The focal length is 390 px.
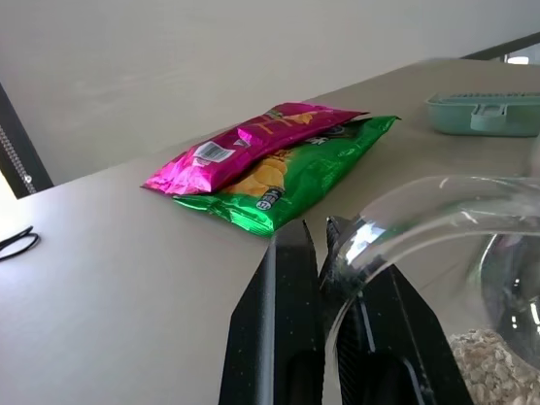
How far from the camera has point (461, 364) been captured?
13.6 centimetres

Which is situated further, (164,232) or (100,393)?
(164,232)

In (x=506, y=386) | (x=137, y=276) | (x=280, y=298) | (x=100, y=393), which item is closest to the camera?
(x=280, y=298)

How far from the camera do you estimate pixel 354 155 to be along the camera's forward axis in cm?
34.4

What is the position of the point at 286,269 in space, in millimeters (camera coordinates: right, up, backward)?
(3, -12, -69)

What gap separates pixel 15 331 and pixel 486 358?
0.842 feet

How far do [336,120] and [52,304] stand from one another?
0.946 ft

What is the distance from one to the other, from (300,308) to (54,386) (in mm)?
189

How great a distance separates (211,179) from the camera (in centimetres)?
31.9

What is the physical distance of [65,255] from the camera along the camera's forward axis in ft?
1.00

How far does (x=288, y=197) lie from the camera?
295 millimetres

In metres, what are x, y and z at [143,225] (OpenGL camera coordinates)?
(-0.106, -0.019, -0.323)

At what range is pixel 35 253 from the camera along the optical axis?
0.32m

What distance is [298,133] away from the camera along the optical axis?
361 millimetres

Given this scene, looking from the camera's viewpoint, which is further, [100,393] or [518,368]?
[100,393]

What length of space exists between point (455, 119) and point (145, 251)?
319mm

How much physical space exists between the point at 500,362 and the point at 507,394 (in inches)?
0.48

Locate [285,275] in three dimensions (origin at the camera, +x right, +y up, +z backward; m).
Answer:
(0.003, -0.013, -0.068)

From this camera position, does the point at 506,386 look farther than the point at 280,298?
Yes

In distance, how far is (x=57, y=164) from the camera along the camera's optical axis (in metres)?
0.53

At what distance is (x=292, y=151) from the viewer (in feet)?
1.14

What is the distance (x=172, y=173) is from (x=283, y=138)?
11.7 cm

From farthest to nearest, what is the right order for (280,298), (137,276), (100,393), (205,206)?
(205,206) → (137,276) → (100,393) → (280,298)
